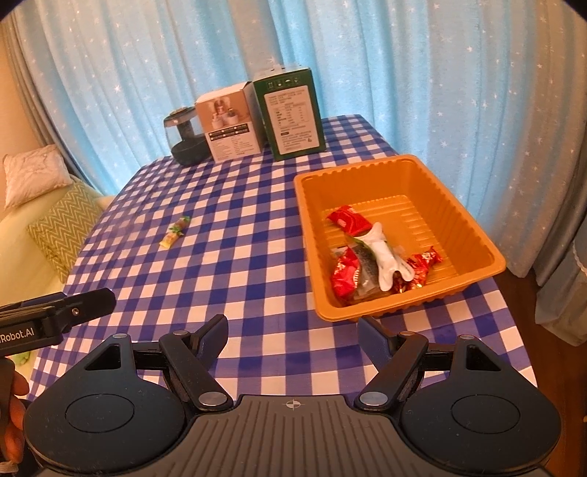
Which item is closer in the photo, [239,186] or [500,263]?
[500,263]

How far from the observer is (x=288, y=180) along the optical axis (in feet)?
1.808

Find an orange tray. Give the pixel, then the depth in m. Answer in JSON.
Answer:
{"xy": [488, 257], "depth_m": 0.254}

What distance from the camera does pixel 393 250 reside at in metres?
0.331

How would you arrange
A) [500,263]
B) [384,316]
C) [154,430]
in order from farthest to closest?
[384,316] > [500,263] > [154,430]

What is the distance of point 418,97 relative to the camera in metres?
0.713

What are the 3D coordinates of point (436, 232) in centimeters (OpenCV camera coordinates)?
(21.1, -3.1, 36.3)

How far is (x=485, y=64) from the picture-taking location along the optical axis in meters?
0.540

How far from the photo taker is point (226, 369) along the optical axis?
29.8 centimetres

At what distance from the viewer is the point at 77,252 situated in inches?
41.92

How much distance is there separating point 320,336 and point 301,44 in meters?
0.868

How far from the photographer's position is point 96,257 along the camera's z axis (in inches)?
20.69

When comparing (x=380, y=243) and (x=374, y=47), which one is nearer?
(x=380, y=243)

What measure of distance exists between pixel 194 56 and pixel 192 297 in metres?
0.856

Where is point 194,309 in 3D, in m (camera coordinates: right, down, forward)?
(-0.139, 0.079, 0.372)

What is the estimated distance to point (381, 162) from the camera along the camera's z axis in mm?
422

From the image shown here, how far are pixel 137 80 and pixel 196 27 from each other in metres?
0.363

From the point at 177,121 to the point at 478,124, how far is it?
947mm
